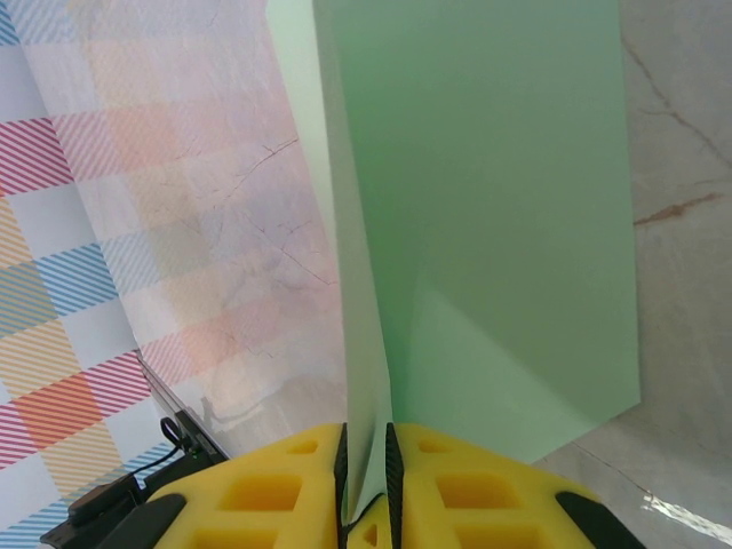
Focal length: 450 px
[INFO] the plaid walls located at <57, 286> z-depth (metres): 0.61
[INFO] Euclidean distance the spot at pixel <278, 474> to the spot at pixel <690, 487> (metres): 0.08
[INFO] depth at the spot at pixel <690, 487> (metres): 0.09
[INFO] Euclidean distance the plaid walls located at <57, 286> to the spot at pixel <137, 30> (metres): 0.51
[INFO] measured depth of the spot at pixel <311, 435> (metres): 0.08
[INFO] the spot at pixel <654, 461> z-depth (metres): 0.09
